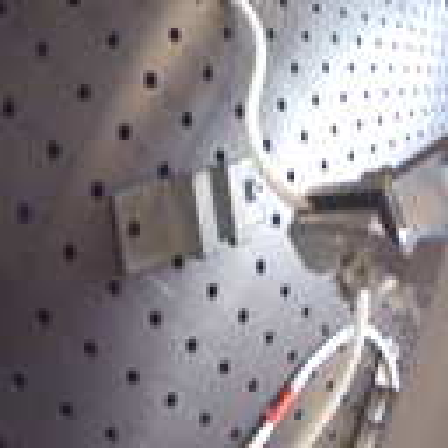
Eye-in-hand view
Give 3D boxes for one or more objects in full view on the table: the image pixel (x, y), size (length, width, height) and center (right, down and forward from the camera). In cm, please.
- gray metal bracket: [155, 222], [8.4, 3.0, 2.9], [-0.9, -0.5, 17.9] cm

